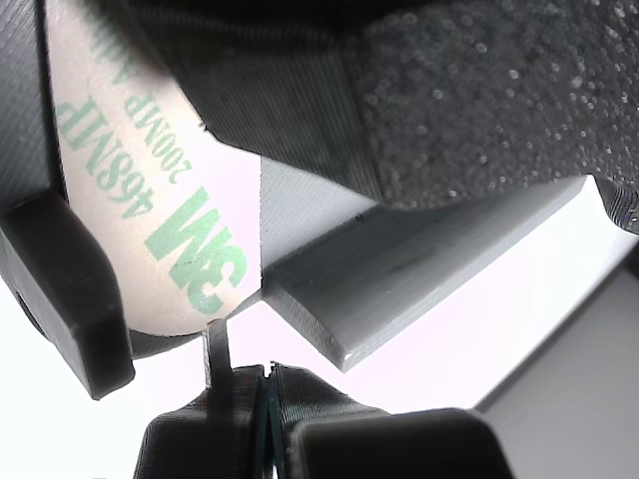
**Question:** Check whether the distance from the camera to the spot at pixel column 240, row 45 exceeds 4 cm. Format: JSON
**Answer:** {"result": true}

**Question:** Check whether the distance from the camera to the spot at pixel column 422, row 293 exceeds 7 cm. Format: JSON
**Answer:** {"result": true}

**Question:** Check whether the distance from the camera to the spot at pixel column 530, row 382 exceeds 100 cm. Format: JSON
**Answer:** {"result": false}

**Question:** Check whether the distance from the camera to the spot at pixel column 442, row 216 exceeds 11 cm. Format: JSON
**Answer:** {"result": true}

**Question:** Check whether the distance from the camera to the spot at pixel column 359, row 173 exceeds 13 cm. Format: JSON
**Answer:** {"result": false}

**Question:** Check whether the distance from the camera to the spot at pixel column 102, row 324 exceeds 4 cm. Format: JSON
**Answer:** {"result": true}

